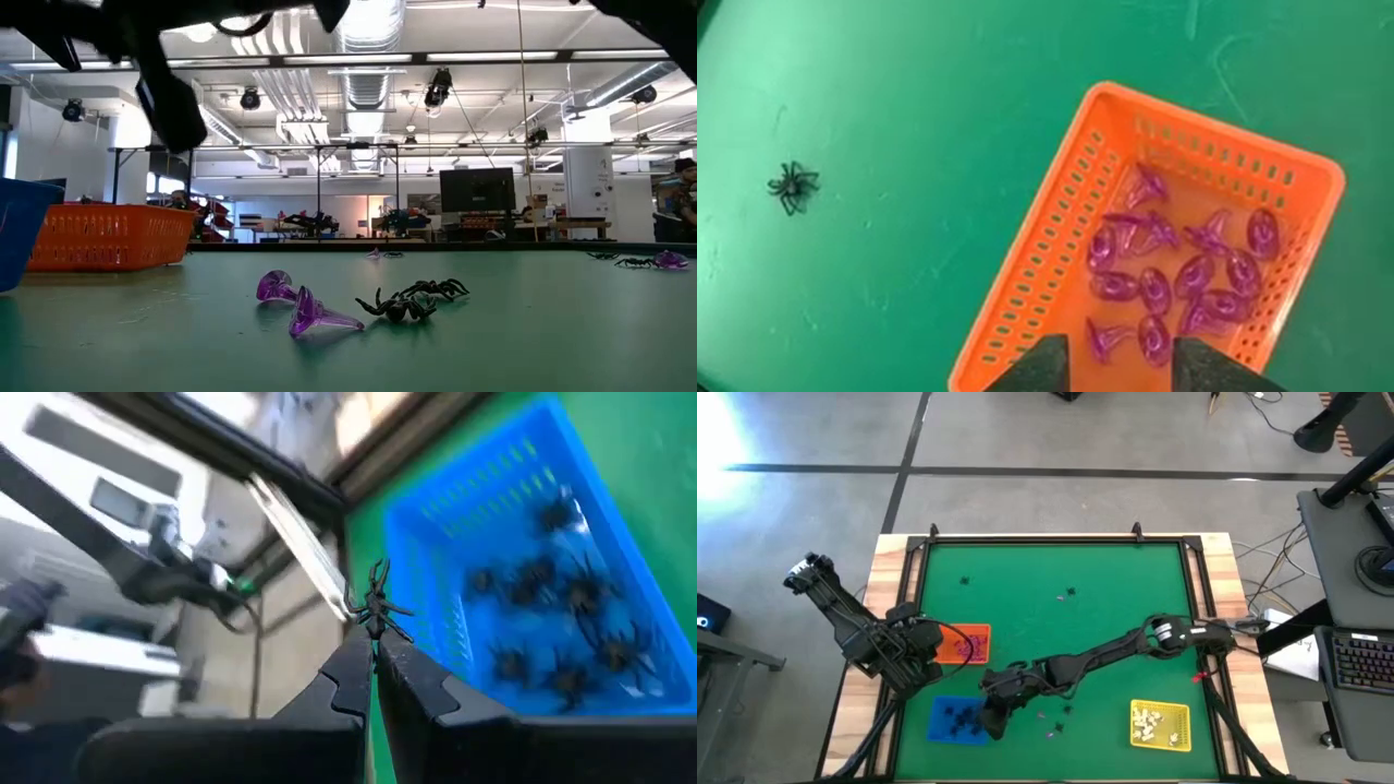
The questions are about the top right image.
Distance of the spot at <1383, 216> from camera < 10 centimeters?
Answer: No
